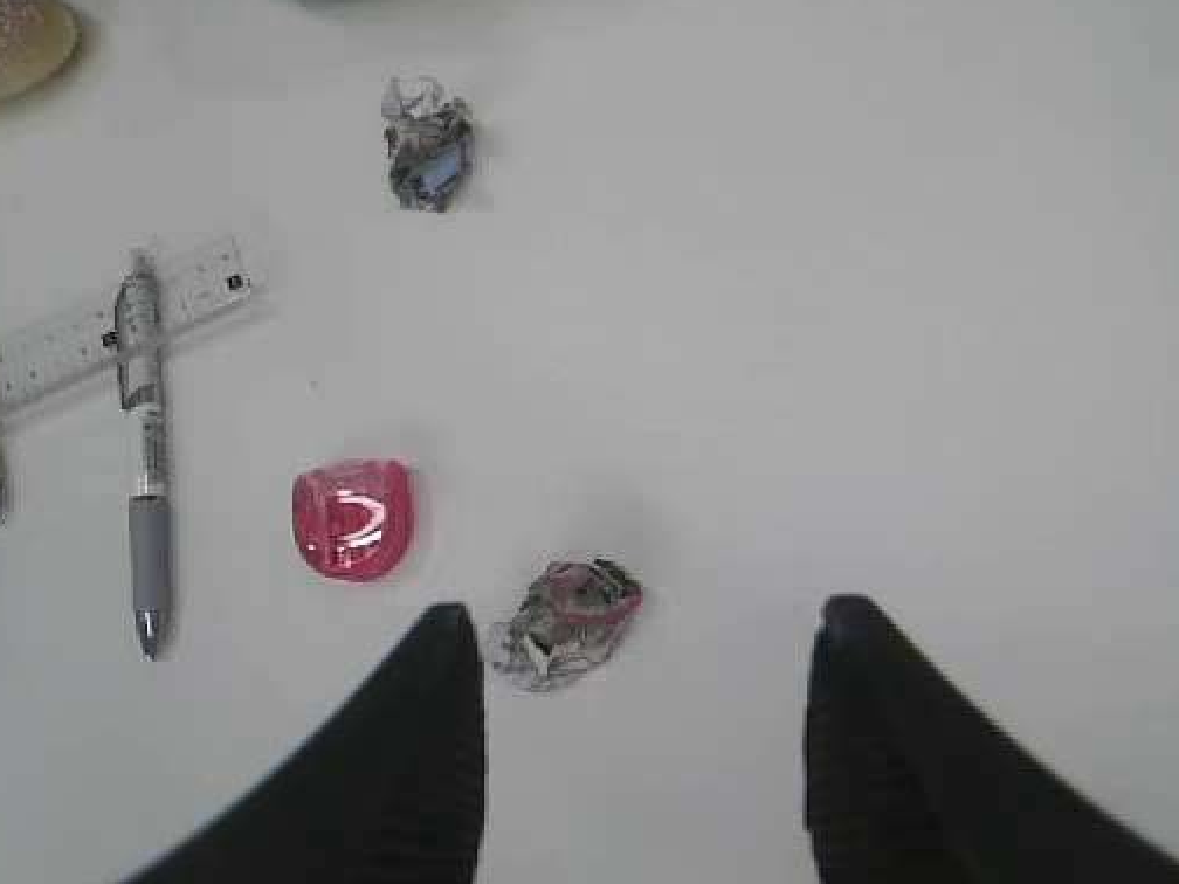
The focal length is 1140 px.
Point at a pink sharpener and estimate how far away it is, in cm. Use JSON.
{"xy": [354, 508], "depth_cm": 38.3}
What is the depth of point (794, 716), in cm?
36.7
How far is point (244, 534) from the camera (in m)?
0.405
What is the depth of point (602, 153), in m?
0.422
